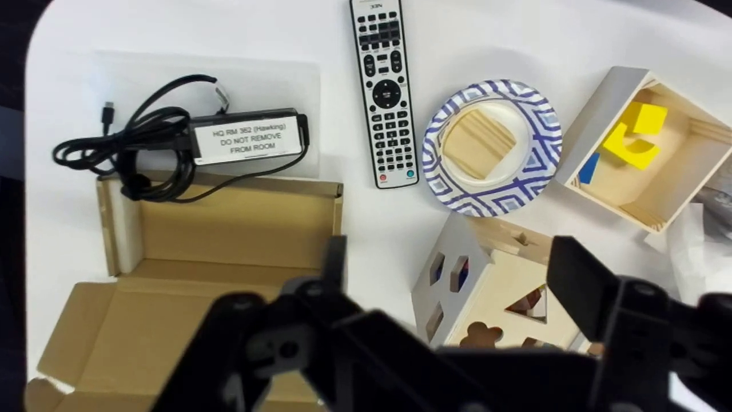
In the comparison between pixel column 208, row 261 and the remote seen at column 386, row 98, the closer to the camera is the remote seen at column 386, row 98.
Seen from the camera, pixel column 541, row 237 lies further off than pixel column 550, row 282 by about 14.2 inches.
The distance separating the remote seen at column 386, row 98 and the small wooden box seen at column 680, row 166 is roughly 13.6 inches.
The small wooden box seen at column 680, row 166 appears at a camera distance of 18.9 inches.
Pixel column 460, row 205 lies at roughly 19.1 inches from the camera.
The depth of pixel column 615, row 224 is 20.8 inches.
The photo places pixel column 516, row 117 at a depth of 18.6 inches.
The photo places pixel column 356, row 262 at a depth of 21.3 inches.
